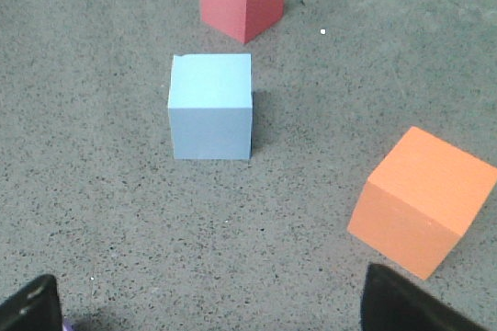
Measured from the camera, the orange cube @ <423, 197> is 26.8 centimeters away.
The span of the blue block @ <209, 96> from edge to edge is 6.0 centimeters.
